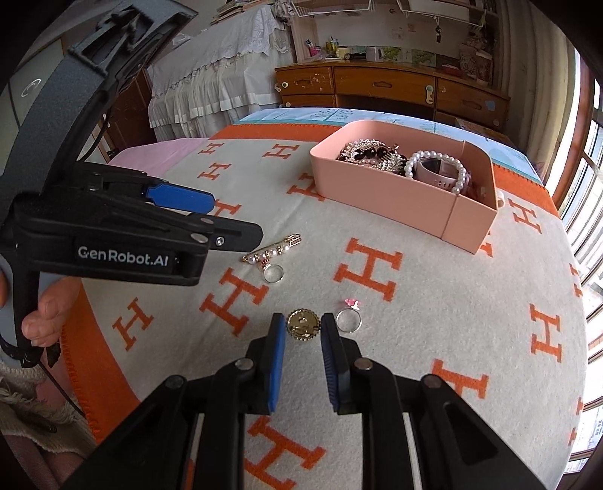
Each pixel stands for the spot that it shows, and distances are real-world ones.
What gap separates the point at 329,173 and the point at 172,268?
166 millimetres

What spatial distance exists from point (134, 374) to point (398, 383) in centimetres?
19.6

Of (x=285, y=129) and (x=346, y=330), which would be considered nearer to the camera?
(x=346, y=330)

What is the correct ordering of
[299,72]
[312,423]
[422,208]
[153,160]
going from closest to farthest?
1. [312,423]
2. [422,208]
3. [153,160]
4. [299,72]

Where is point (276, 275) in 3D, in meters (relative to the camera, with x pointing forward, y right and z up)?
(0.178, -0.020, -0.012)

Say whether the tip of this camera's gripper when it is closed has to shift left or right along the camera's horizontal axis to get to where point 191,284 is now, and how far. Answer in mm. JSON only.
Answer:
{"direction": "left", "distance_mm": 45}

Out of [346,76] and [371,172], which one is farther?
[346,76]

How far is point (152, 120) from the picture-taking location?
1.596 metres

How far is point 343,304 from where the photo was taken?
15.5 centimetres

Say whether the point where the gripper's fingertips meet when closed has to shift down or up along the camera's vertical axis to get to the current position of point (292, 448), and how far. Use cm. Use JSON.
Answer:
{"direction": "down", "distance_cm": 7.3}

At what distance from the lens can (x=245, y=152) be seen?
339 mm

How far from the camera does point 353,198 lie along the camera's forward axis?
20.6 centimetres

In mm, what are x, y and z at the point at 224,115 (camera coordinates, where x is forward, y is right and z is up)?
(1235, -510, 942)

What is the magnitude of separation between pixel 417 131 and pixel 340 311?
0.230m

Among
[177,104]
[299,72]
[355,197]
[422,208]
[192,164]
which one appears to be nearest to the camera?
[422,208]

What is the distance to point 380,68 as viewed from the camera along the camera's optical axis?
2.349 feet

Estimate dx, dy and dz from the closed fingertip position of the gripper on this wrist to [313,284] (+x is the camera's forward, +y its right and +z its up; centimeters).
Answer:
(3.9, 0.7, 1.8)

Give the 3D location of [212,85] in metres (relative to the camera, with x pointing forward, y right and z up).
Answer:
(1.091, -0.580, 1.128)

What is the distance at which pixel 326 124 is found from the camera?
1.185 ft

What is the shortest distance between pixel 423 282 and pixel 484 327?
0.198 feet

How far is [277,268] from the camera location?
181 mm

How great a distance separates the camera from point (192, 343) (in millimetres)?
152

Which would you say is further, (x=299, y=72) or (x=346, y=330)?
(x=299, y=72)

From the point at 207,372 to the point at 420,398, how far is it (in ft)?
0.438

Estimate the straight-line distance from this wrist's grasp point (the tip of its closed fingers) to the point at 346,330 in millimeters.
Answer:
32

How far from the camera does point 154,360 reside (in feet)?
0.476

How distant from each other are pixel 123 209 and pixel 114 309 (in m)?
0.190
